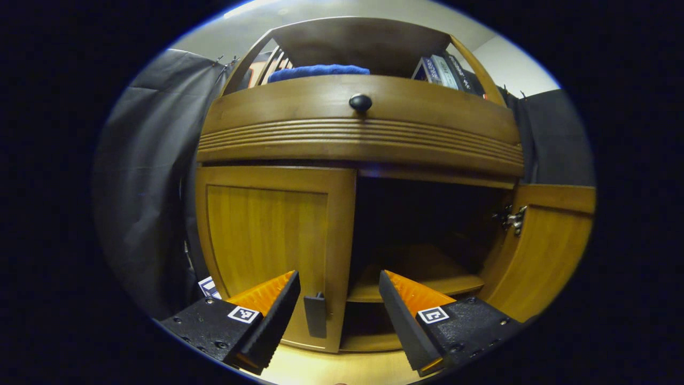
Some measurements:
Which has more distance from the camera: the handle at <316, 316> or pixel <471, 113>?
handle at <316, 316>
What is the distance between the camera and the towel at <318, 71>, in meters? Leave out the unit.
0.196
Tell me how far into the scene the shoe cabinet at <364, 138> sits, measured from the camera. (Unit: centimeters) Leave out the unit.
17.4
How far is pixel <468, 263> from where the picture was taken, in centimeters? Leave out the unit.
26.3
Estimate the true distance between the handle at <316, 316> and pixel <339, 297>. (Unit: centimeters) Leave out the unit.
4.8
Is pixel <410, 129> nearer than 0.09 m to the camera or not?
No.
